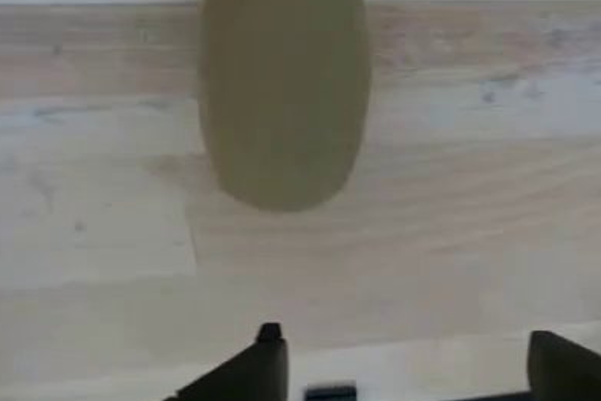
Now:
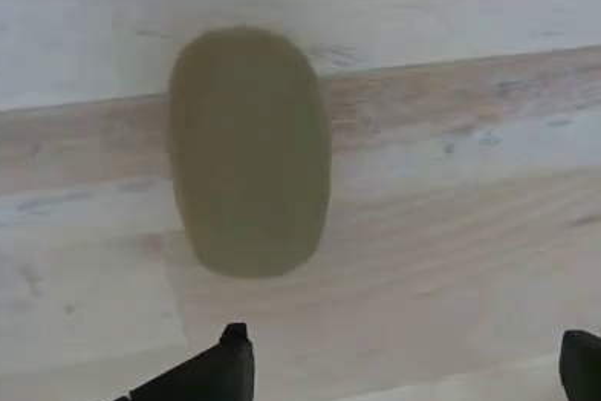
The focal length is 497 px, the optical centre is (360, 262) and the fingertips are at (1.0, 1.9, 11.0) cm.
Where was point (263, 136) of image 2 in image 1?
[299, 64]
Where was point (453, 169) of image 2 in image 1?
[491, 119]
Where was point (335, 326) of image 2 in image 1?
[350, 272]
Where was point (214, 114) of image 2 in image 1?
[250, 33]
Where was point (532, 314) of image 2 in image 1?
[549, 283]
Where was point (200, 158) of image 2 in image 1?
[229, 80]
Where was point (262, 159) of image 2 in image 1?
[295, 89]
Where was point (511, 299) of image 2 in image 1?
[529, 265]
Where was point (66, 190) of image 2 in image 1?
[85, 100]
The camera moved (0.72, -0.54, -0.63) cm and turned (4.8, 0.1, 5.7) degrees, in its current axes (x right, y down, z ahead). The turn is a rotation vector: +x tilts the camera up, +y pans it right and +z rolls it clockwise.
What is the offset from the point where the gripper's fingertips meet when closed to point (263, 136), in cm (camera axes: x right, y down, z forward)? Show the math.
Match in image 1: (299, 64)
Lens distortion: small, but there's too little parallax to triangulate reliably
Depth ≈ 16.9 cm
Right of the camera = (x − centre x) × depth ÷ focal length = (263 − 360) × 16.9 ÷ 497 = -3.3 cm
Down from the camera = (y − centre y) × depth ÷ focal length = (136 − 262) × 16.9 ÷ 497 = -4.3 cm
Offset = (right, down, depth) − fingertips = (-3.3, -4.3, 16.9) − (1.0, 1.9, 11.0) = (-4.3, -6.2, 5.9) cm
Between the fingers? no
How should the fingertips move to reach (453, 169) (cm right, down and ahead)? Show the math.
Match in image 1: (491, 119)
Lens distortion: small
Without the rotation = (491, 119) rotated by (-4.8, -0.1, -5.7) degrees = (475, 151)
Parallax in x = 475 − 453 = 22 px
Pixels from centre = 475 − 360 = 115 px
Depth = (focal length × move right − pixels from centre × move ahead) ÷ parallax = (497 × 0.72 − 115 × (-0.63)) ÷ 22 = (357.84 − (-72.45)) ÷ 22 = 430.29 ÷ 22 = 19.6 cm
Right of the camera = (x − centre x) × depth ÷ focal length = (453 − 360) × 19.6 ÷ 497 = 3.7 cm
Down from the camera = (y − centre y) × depth ÷ focal length = (169 − 262) × 19.6 ÷ 497 = -3.7 cm
Offset = (right, down, depth) − fingertips = (3.7, -3.7, 19.6) − (1.0, 1.9, 11.0) = (2.7, -5.6, 8.6) cm
Between the fingers? no
